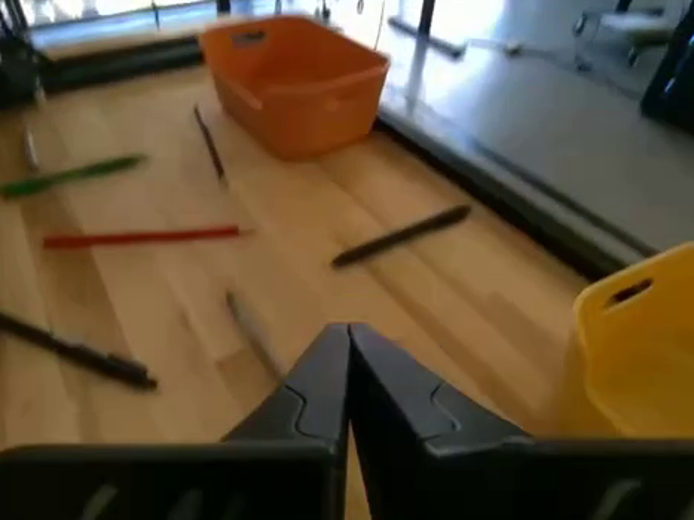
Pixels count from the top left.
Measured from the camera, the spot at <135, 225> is 40 cm away.
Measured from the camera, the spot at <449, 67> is 291 cm away.
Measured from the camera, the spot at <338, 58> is 55 cm away.
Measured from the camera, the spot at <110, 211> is 41 cm away.
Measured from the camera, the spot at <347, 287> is 36 cm away.
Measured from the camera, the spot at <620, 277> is 29 cm away.
